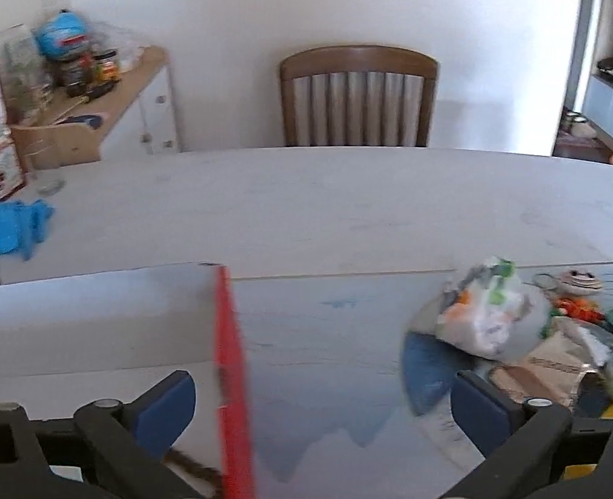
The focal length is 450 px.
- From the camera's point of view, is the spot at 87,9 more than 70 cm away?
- Yes
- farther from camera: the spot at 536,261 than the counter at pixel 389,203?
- No
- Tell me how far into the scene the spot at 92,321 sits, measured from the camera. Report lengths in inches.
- The distance between the lens and the spot at 92,321 is 13.7 in.
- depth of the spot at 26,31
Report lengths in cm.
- Relative to the camera, the spot at 26,31 sits at a depth of 77.5 cm.
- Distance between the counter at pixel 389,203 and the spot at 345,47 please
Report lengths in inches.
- Measured point to point, the counter at pixel 389,203 and the spot at 345,47 are 29.5 in apart.
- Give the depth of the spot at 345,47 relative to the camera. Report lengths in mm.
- The estimated depth of the spot at 345,47 from the camera is 1155 mm.
